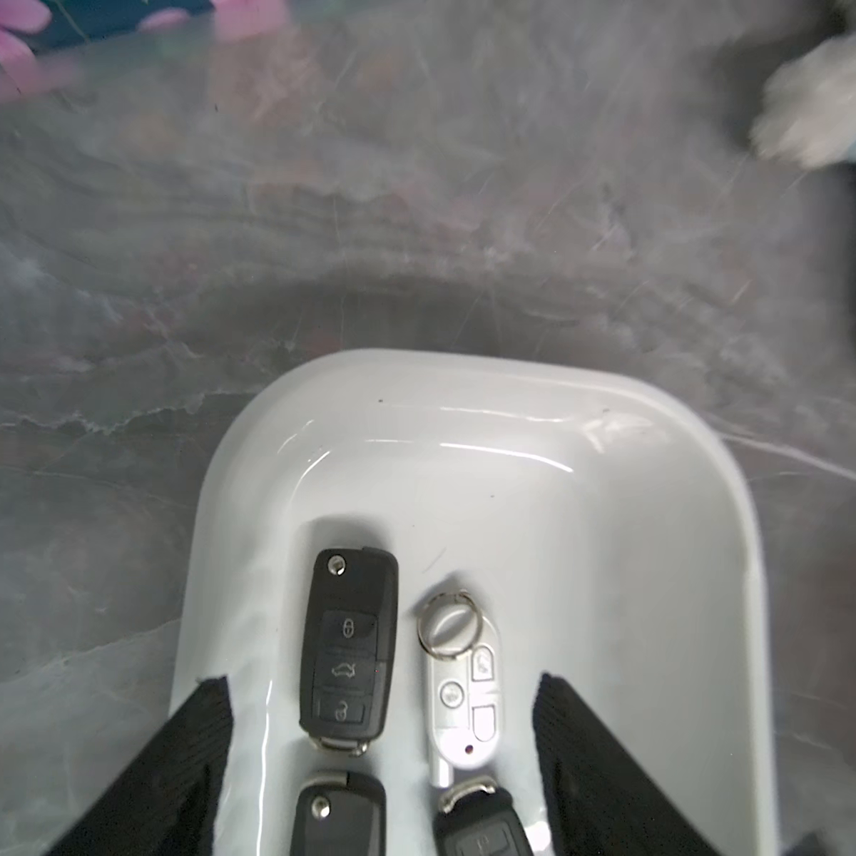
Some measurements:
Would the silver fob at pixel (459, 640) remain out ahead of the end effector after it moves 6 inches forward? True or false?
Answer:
False.
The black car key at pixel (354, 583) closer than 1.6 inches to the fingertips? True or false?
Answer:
False.
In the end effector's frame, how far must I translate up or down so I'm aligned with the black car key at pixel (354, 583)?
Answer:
1.4 inches down.
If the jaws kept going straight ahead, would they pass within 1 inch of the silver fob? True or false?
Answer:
False.
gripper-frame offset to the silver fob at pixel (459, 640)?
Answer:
1.0 inches right, 2.3 inches down and 2.5 inches forward.
